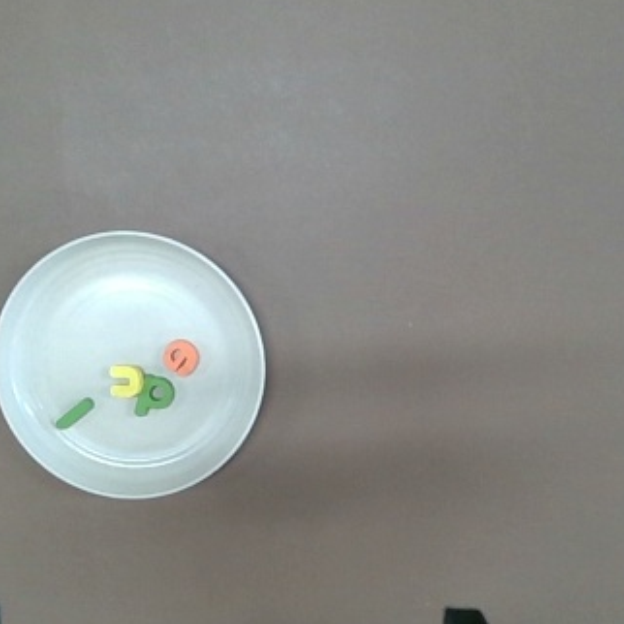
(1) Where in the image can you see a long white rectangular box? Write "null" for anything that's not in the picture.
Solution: null
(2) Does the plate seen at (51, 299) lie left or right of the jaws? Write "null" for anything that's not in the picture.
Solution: Left
